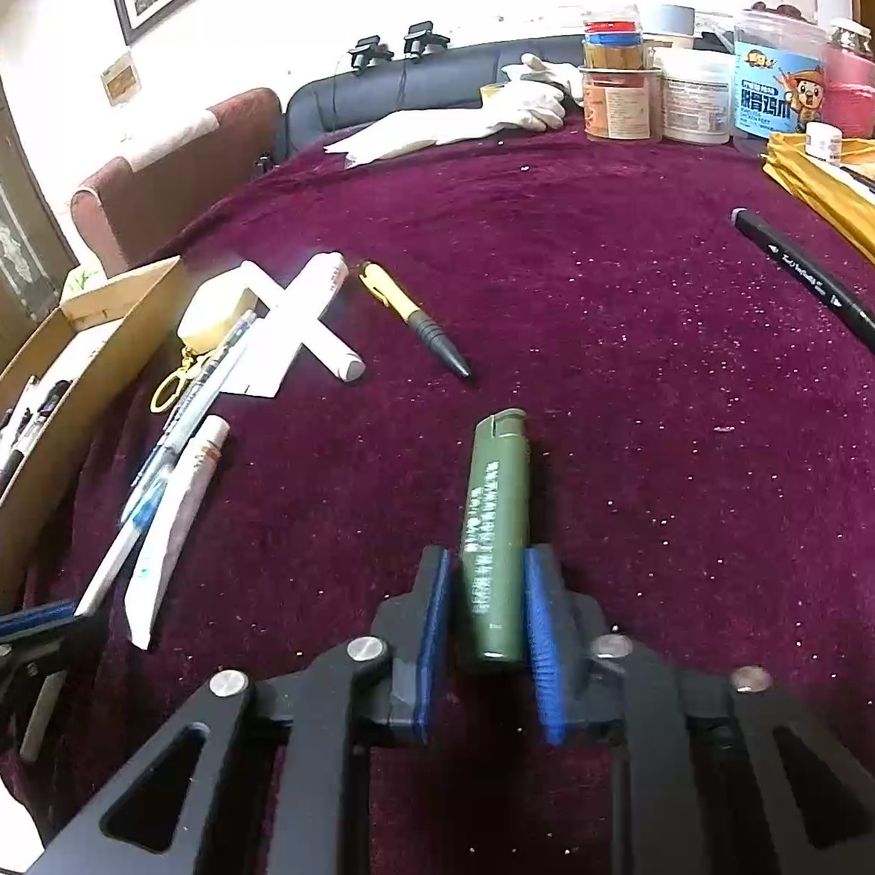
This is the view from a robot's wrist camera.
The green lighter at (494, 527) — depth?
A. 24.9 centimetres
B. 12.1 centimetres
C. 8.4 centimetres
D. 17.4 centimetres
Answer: B
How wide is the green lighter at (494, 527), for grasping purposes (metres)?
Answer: 0.019 metres
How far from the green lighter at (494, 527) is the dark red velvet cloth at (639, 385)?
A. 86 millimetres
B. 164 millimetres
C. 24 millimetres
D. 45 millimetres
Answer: A
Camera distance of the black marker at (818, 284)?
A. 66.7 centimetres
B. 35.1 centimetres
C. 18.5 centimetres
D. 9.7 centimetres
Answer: C
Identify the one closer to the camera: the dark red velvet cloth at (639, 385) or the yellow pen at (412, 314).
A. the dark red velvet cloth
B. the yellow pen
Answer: A
